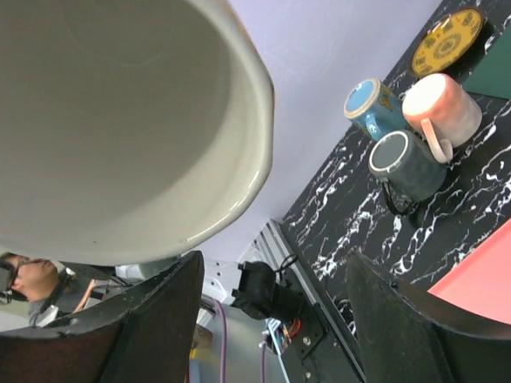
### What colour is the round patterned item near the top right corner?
It is mostly yellow.

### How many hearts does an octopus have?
An octopus has three hearts.

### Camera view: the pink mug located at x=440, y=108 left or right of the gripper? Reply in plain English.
From the hand's current position, the pink mug located at x=440, y=108 is to the right.

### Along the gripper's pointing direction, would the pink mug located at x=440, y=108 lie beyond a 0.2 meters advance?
yes

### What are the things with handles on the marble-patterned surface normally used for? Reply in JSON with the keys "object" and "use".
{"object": "mug", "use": "holding drinks such as coffee or tea"}

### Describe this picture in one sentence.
A pale, smooth-rimmed dish looms close to the camera above dark gripper fingers, with several mugs on a black marble-patterned surface and a person partly visible at the left edge.

